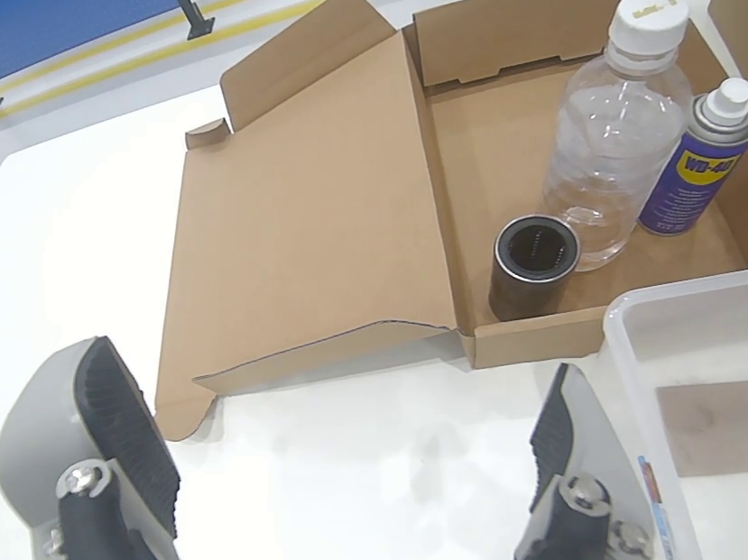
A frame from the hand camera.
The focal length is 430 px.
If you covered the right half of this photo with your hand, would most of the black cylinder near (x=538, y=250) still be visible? no
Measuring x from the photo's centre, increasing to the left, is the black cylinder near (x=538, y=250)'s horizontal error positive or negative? negative
